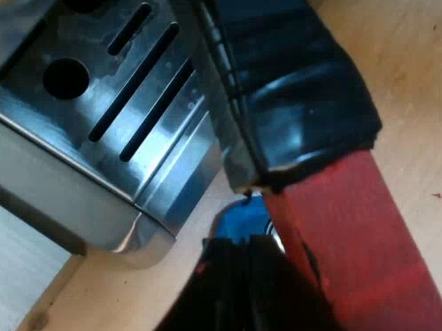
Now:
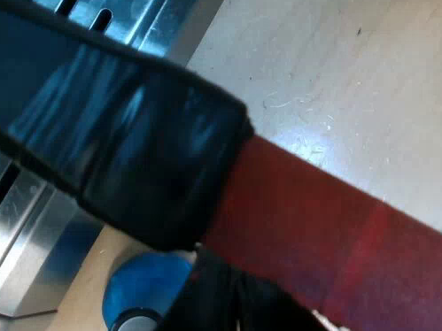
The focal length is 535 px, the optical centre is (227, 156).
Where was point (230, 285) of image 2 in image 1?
on the gripper
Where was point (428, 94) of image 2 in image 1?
out of view
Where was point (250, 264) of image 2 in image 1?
on the gripper
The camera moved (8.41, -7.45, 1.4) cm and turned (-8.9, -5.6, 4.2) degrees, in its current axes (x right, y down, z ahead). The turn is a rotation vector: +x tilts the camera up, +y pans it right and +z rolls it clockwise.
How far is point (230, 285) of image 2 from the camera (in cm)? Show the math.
Match in image 1: it moves with the camera, so can't triangulate
Depth ≈ 9.5 cm
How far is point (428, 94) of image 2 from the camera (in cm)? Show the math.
Match in image 1: out of view, so can't triangulate
Depth ≈ 28.8 cm
